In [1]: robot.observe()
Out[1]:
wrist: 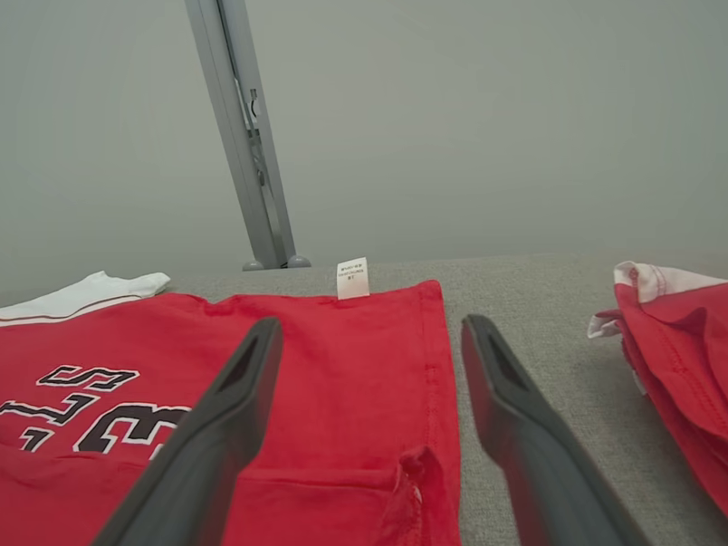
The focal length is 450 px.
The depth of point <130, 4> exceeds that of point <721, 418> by 0.420 m.
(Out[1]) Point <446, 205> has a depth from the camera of 0.698 m.
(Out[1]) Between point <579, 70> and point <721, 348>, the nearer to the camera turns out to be point <721, 348>.
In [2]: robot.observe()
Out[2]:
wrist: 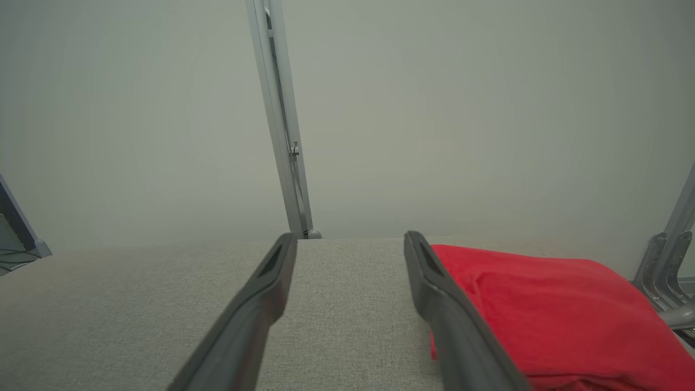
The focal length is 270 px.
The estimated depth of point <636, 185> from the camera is 0.647 m.
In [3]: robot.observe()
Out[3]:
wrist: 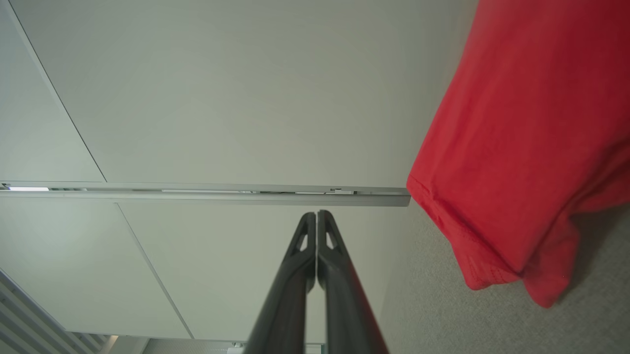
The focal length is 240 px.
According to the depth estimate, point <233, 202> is 0.816 m from the camera.
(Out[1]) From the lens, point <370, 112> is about 0.647 m away.
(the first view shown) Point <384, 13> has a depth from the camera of 0.587 m.
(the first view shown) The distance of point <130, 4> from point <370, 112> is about 0.352 m.
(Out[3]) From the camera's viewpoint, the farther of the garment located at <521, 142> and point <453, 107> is point <453, 107>.
